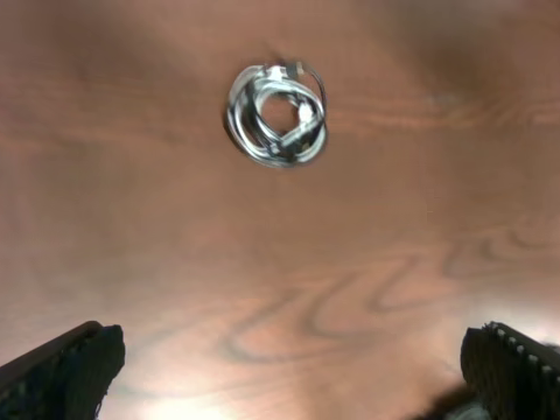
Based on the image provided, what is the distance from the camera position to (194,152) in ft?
1.320

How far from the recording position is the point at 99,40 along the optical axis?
14.82 inches

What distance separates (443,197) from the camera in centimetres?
55.3

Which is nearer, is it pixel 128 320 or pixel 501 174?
pixel 128 320

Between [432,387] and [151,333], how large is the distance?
37.6 cm

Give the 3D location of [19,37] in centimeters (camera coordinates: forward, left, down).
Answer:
(34.8, 23.4, -15.5)

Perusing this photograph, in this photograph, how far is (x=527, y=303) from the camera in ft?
1.997

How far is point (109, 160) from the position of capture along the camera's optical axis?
0.367 meters

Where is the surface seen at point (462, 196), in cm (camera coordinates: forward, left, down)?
(57.1, -28.2, -2.1)

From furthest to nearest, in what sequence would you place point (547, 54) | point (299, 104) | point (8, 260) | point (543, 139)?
1. point (547, 54)
2. point (543, 139)
3. point (299, 104)
4. point (8, 260)

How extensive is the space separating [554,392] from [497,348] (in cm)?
1.9

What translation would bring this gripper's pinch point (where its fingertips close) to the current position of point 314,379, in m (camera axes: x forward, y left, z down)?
(0.334, -0.036, 0.159)

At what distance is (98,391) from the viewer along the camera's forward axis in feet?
0.316

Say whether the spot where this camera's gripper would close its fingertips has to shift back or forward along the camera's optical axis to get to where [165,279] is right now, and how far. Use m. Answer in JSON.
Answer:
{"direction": "forward", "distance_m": 0.280}

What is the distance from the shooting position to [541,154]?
2.227 ft

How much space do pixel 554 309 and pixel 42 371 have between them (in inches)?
30.88

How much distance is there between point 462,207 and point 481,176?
72 millimetres

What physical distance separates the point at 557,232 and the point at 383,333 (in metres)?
0.437

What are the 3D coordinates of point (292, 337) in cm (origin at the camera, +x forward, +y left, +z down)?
(42.4, -1.4, 14.3)

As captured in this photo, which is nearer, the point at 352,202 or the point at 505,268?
the point at 352,202

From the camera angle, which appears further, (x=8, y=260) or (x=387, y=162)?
(x=387, y=162)

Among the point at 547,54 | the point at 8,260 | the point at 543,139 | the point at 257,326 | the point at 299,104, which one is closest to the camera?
the point at 8,260

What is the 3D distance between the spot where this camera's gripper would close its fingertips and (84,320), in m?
0.310

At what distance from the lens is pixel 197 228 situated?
394 millimetres

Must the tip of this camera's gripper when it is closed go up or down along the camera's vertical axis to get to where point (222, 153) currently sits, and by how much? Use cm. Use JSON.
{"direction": "up", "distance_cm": 9.5}

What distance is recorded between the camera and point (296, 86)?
42.9 cm

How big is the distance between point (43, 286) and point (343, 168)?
0.343m
